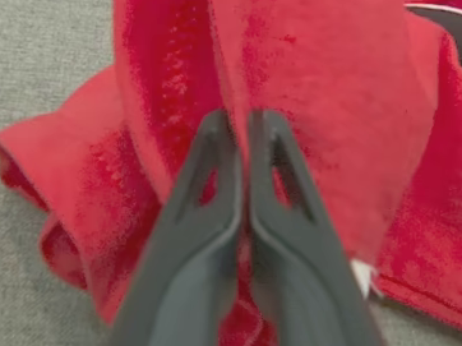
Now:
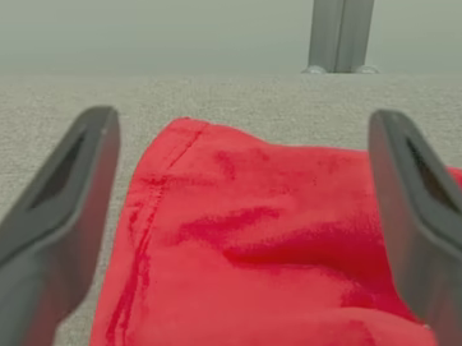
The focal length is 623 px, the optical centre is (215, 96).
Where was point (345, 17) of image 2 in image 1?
out of view
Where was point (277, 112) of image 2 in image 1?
out of view
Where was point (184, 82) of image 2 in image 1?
out of view
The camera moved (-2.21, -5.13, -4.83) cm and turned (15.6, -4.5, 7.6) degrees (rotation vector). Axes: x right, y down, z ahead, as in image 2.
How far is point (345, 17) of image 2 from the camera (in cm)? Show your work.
Match in image 1: out of view, so can't triangulate
Depth ≈ 78.8 cm
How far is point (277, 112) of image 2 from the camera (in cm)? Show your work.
Match in image 1: out of view, so can't triangulate
Depth ≈ 42.7 cm
